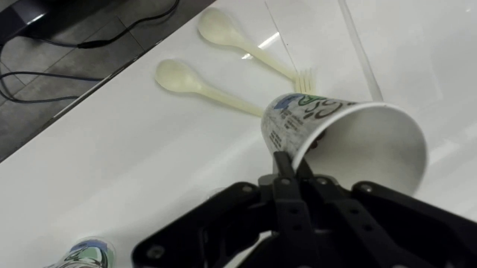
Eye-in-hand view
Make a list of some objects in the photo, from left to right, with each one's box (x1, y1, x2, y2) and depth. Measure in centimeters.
black cable: [0, 45, 104, 104], 112.1 cm
black cable: [25, 0, 180, 49], 110.0 cm
pale yellow plastic spoon: [155, 59, 263, 117], 32.9 cm
pale yellow plastic spoon: [198, 8, 297, 81], 31.9 cm

